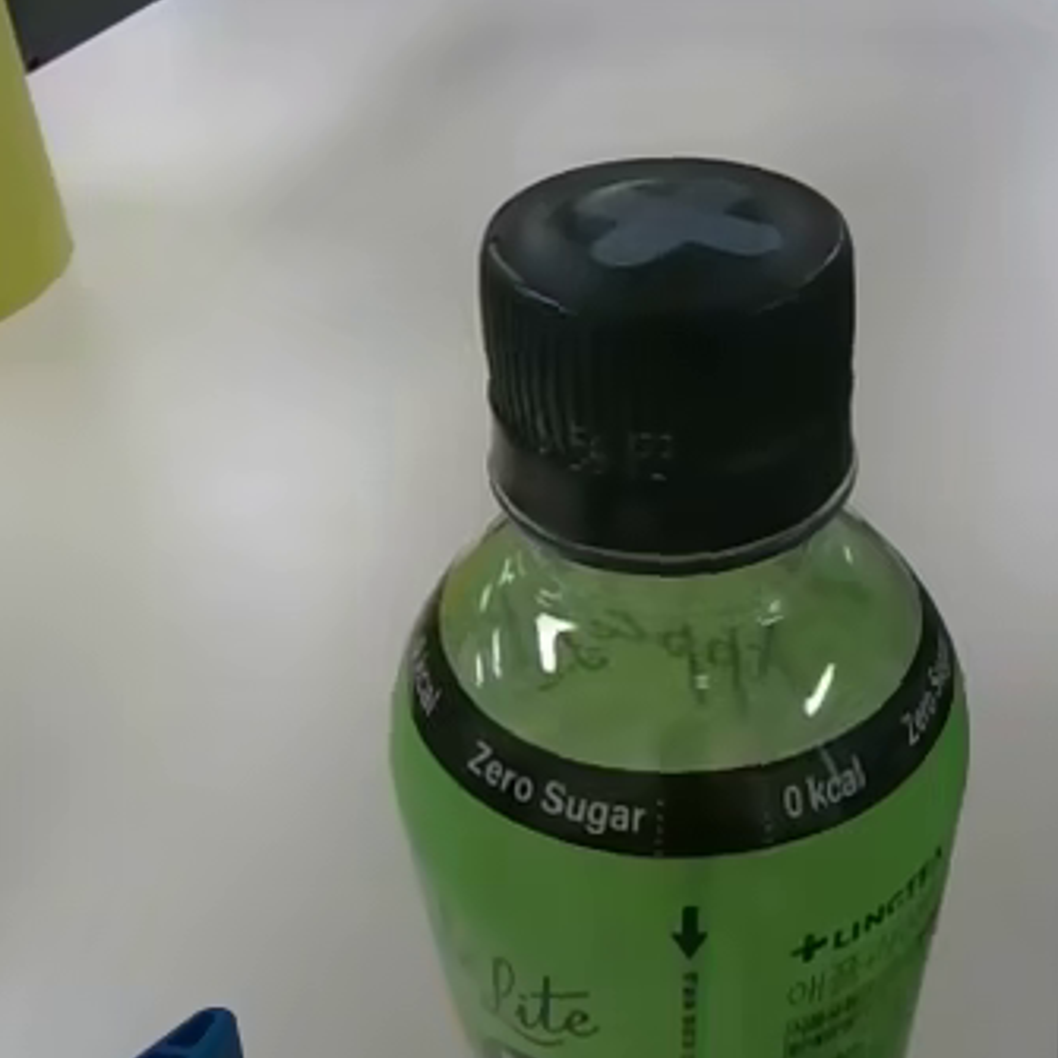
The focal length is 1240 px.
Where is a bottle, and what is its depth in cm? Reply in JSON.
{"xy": [680, 797], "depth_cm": 11.1}
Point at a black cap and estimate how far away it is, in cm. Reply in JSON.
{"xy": [664, 361], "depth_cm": 9.0}
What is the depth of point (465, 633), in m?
0.119
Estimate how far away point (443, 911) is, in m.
0.130
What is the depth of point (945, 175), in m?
0.605
